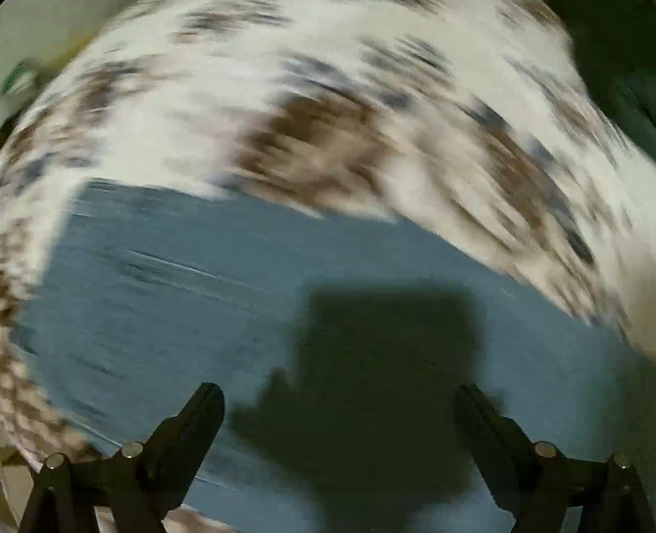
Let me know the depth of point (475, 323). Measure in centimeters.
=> 18.4 cm
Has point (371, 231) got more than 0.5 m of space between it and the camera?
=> no
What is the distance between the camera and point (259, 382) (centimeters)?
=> 17.1 cm
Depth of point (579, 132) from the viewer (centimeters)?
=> 26.4 cm
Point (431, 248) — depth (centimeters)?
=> 20.4 cm
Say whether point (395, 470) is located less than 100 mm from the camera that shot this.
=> no
